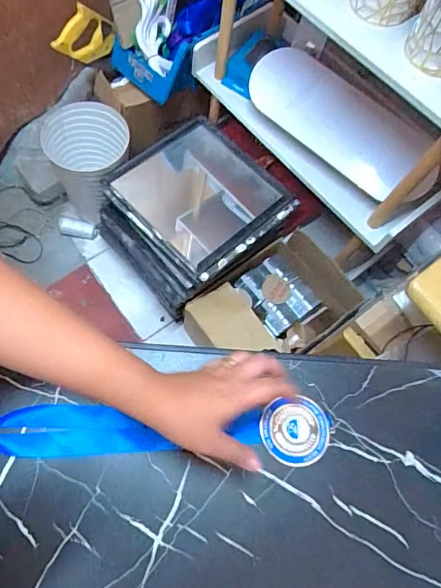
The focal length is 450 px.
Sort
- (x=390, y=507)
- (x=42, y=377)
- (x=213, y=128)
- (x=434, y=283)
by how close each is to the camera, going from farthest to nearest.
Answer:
(x=213, y=128) > (x=434, y=283) > (x=390, y=507) > (x=42, y=377)

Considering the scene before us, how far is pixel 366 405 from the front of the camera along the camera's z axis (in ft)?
1.729

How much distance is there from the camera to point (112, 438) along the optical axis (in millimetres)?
475

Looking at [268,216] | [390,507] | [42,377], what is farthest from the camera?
[268,216]

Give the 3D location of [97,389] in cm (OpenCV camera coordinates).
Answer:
(-10.5, 8.1, 37.4)

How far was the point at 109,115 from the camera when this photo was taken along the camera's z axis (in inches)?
44.68

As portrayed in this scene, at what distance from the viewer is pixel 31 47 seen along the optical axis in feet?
3.755

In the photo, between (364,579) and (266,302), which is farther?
(266,302)

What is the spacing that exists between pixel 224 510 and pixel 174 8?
1195mm

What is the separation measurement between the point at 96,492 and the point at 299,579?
0.221 metres

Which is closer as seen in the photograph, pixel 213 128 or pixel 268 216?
pixel 268 216

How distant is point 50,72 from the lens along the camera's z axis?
123.2 centimetres

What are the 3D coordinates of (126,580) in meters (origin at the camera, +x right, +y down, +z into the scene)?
(-0.093, 0.282, 0.438)

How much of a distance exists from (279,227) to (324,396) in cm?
73.2

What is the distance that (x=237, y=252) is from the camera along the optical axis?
1.051 meters

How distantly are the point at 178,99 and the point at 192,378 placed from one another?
3.029 ft

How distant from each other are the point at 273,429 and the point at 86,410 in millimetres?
207

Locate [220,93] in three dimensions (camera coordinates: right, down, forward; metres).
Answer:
(-0.004, -0.495, 1.093)

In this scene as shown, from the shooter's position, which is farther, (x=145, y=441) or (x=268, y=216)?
(x=268, y=216)

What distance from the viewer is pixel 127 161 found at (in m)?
1.072

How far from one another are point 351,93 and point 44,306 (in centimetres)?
97.4

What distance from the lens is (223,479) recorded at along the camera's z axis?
1.570 ft

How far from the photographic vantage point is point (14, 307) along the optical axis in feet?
1.130
